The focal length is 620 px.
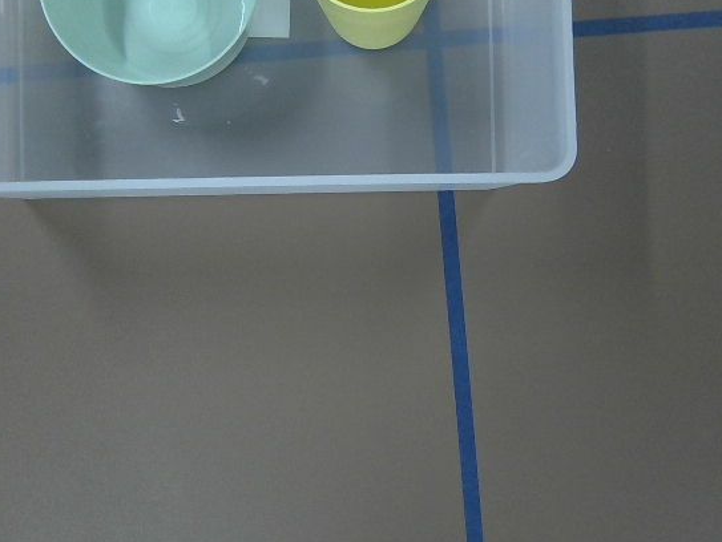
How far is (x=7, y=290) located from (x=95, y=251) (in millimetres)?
58

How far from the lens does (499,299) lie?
1.228 feet

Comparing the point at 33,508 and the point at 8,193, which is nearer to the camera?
the point at 8,193

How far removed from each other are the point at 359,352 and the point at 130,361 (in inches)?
5.46

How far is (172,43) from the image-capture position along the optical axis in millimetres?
375

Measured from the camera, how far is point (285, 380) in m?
0.38

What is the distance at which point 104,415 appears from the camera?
37.9 centimetres

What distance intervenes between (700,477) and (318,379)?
0.24 m

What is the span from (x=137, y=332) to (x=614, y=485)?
30.4 centimetres

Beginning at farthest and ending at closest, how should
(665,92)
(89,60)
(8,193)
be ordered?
1. (665,92)
2. (89,60)
3. (8,193)

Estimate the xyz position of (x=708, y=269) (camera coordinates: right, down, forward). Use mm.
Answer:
(211, -1, 372)

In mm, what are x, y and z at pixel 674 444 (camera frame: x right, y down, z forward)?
(191, 106, 374)

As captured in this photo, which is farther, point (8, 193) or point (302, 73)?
point (302, 73)

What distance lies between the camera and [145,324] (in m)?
0.38

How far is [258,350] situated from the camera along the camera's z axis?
0.38 metres

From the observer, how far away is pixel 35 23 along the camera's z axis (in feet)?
1.24

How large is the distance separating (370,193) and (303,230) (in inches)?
1.82

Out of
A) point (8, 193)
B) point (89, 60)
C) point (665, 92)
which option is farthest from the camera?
point (665, 92)

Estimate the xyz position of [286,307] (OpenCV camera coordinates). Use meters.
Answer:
(-0.045, 0.022, 0.377)

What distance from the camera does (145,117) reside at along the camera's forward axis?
377 millimetres

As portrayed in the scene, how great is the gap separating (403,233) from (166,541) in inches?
9.29

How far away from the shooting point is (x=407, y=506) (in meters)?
0.38
